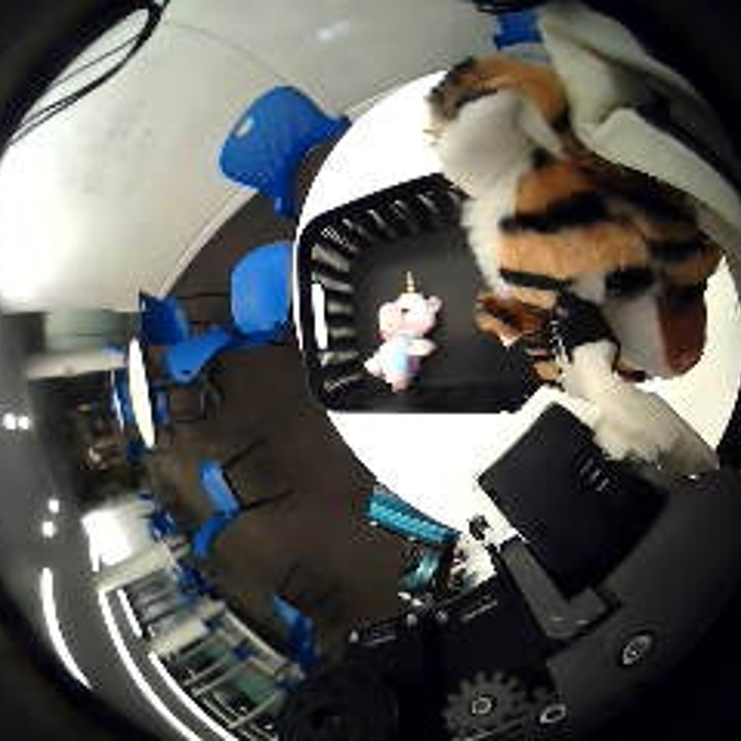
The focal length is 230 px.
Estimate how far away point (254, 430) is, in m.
1.888
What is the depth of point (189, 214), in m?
1.694
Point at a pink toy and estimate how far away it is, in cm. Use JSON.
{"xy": [406, 319], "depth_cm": 32.6}
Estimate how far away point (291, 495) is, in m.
1.750
